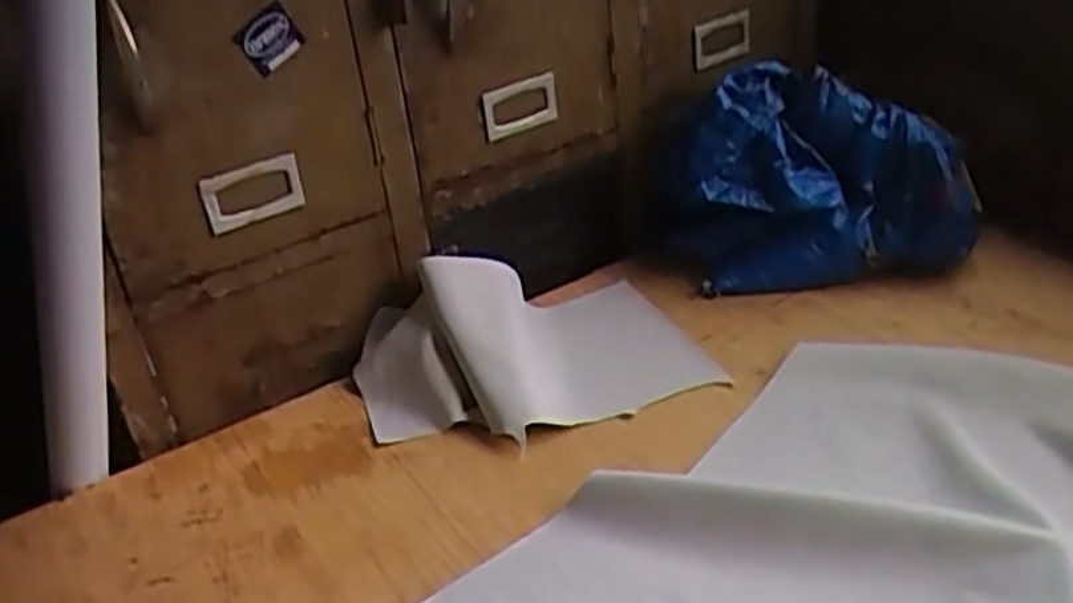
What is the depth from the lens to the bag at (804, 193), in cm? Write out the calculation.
Edge pixels: (664, 199), (978, 199)
Real size across the view ≈ 35.3 cm
Apparent size = 978 − 664 = 314 px
Focal length ≈ 940 px
Depth = focal length × real size / apparent size = 940 × 35.3 / 314 = 105.7 cm
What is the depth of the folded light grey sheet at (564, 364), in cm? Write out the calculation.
Edge pixels: (355, 364), (730, 383)
Real size across the view ≈ 37.6 cm
Apparent size = √((730 − 355)² + (383 − 364)²) = 375 px
Depth = focal length × real size / apparent size = 940 × 37.6 / 375 = 94.3 cm
